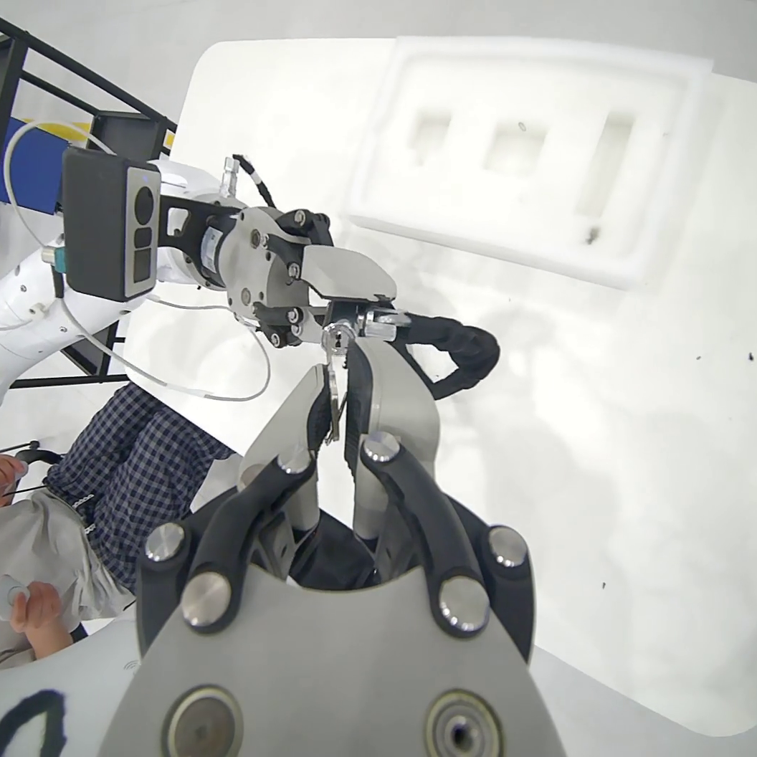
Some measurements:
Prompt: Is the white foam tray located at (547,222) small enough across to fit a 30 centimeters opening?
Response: Yes.

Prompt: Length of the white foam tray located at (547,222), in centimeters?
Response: 31.3 centimeters.

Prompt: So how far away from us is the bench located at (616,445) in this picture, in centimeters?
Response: 32.6 centimeters.

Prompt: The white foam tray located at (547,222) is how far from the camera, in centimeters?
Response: 31.9 centimeters.

